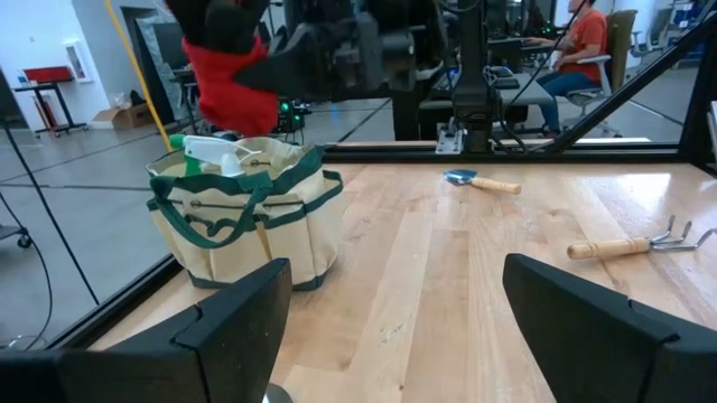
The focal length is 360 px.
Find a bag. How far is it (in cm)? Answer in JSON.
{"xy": [244, 219], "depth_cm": 31.4}
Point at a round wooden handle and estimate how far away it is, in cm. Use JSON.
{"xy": [613, 247], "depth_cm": 39.3}
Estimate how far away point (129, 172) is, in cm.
377.5
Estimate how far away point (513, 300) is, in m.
0.101
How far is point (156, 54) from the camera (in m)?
4.328
